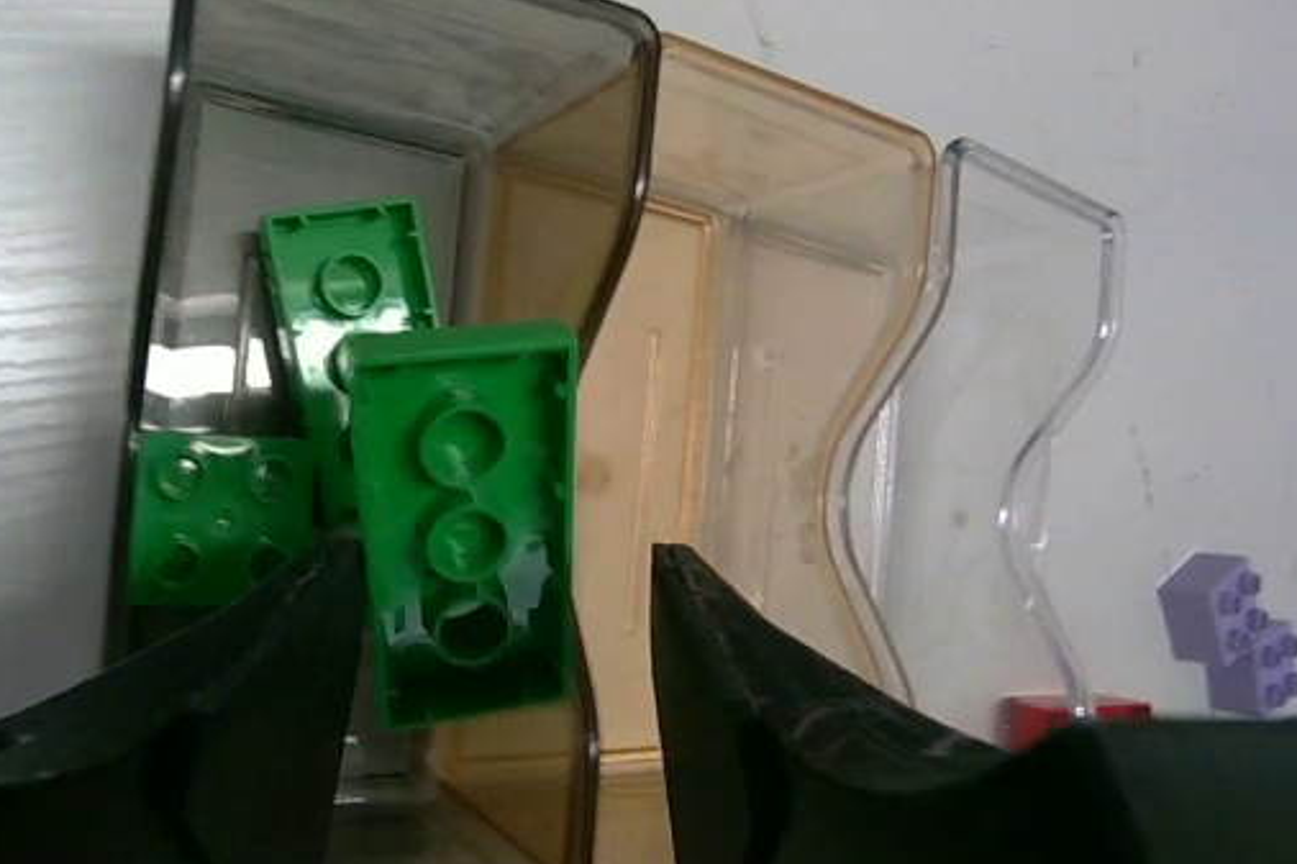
est. length of the tilted green lego at column 470, row 503 = 64 mm.
Euclidean the tilted green lego at column 470, row 503–the purple brick at column 1241, row 624 = 359 mm.
gripper opening for the purple brick at column 1241, row 624 = 37 mm.
width across the tilted green lego at column 470, row 503 = 35 mm.
